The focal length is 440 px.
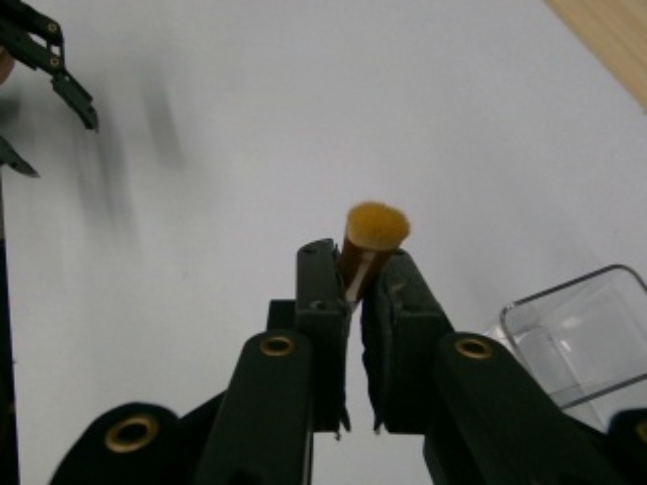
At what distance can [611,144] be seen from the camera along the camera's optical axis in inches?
13.02

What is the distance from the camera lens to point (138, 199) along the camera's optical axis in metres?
0.355

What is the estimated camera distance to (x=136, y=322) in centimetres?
31.0

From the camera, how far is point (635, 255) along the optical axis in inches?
11.59

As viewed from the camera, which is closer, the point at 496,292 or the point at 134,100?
the point at 496,292

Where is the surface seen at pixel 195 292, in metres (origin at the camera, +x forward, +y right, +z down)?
(0.315, -0.093, 0.036)

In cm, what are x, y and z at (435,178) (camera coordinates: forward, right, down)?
(33.2, 8.3, -4.8)

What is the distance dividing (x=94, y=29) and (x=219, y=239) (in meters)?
0.296

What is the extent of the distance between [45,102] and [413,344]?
0.466 meters

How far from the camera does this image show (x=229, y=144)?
0.368 m

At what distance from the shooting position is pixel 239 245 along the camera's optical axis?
1.072 feet

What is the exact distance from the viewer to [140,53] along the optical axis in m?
0.425

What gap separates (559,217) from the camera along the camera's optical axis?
31.0 cm

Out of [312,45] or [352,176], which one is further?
[312,45]

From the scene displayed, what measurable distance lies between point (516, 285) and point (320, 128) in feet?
0.631

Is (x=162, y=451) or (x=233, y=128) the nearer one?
(x=162, y=451)

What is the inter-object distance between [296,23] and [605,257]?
0.330m
